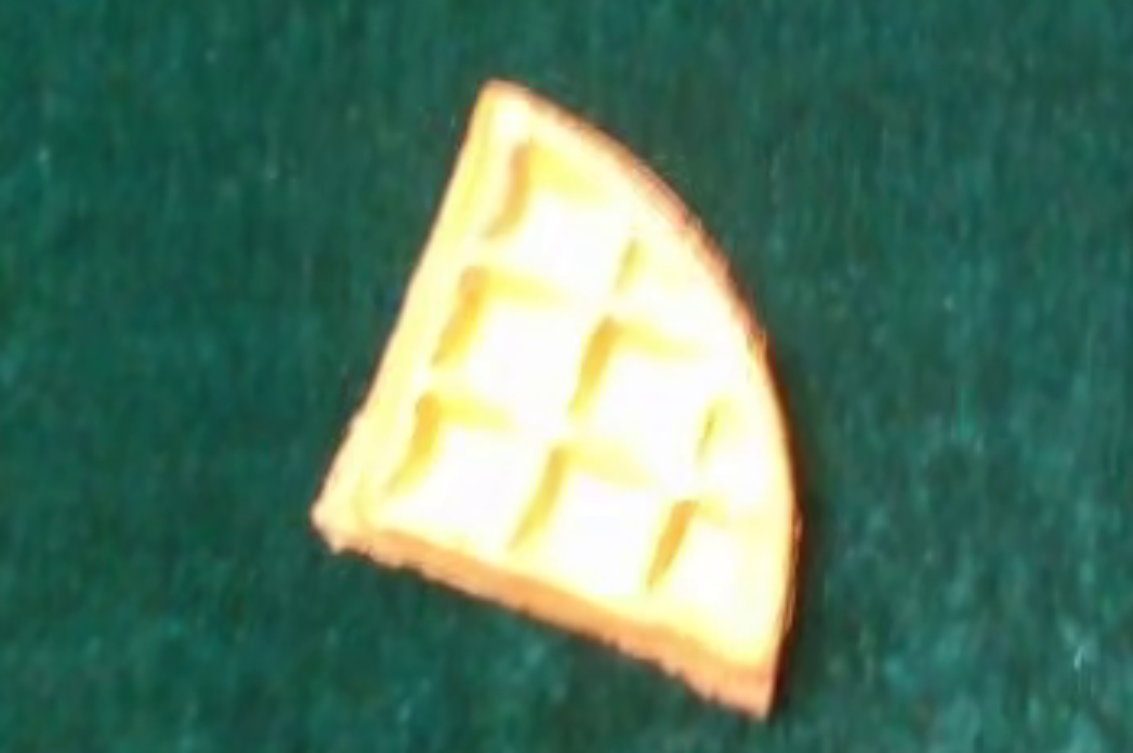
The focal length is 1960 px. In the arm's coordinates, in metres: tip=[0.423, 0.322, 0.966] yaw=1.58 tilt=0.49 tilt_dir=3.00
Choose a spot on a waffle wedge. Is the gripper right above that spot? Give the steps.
Waffle wedge: pixel (576, 410)
Where the gripper would land: (417, 467)
Offset right in the picture ≈ 0.027 m
Offset up in the picture ≈ 0.010 m
Picture right, in the arm's axes = (cos(yaw), sin(yaw)) = (cos(1.58), sin(1.58)) = (-0.009, 1.000)
Picture up, in the arm's axes = (-sin(yaw), cos(yaw)) = (-1.000, -0.009)
Move = offset right × picture right + offset up × picture up = 0.027 × (-0.009, 1.000) + 0.010 × (-1.000, -0.009) = (-0.010, 0.027) m
Goal = tip + move = (0.423, 0.322) + (-0.010, 0.027) = (0.413, 0.349) m
Distance to move = √((-0.010)² + 0.027²) = 0.029 m
Lined up (within 0.02 m)? 0.029 ≥ 0.02, so no
